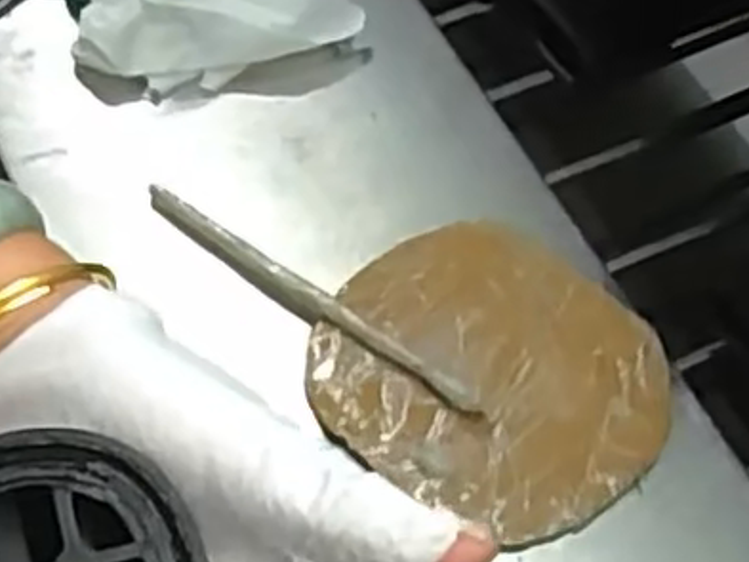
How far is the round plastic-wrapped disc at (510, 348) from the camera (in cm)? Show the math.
Opposite edges: (347, 281), (642, 482)
True size ≈ 16.1 cm
Size in pixels = √((642 - 347)² + (482 - 281)²) = 357 px
Focal length ≈ 1200 px
Distance from the camera = focal length × true size / size in pixels = 1200 × 16.1 / 357 = 54.1 cm
